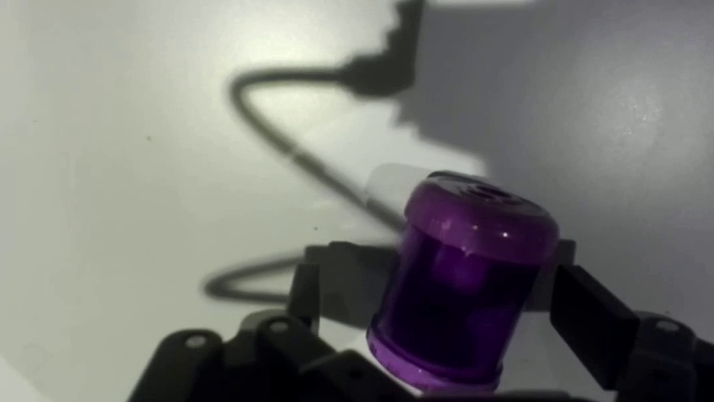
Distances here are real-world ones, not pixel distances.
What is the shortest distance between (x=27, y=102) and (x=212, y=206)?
0.078 m

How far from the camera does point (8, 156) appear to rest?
7.31 inches

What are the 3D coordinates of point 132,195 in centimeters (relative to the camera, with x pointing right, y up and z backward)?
(-8.6, 0.2, -18.5)

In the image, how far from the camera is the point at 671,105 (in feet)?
0.530

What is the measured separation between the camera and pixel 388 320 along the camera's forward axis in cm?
15.5

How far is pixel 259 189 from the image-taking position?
0.588 feet

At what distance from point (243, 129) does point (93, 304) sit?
0.099m

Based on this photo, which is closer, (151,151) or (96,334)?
(151,151)

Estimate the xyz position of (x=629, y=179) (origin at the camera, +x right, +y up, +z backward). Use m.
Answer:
(0.093, 0.007, -0.168)

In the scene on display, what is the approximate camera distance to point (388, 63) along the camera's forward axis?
0.543 ft

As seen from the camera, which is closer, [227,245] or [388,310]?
[388,310]

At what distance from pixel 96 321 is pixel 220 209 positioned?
0.076 meters

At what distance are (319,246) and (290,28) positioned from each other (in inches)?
3.07

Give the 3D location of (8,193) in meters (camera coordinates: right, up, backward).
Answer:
(-0.138, 0.003, -0.189)

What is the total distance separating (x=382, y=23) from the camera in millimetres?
163

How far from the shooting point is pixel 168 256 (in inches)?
7.45

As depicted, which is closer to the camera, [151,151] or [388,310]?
[388,310]

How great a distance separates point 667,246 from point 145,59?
195 mm

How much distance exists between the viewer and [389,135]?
0.171m

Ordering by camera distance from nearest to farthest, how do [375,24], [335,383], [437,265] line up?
1. [335,383]
2. [437,265]
3. [375,24]

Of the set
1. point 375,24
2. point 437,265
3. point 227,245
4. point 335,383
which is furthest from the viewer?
point 227,245

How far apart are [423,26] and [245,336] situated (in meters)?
0.112

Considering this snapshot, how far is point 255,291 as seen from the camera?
0.623ft
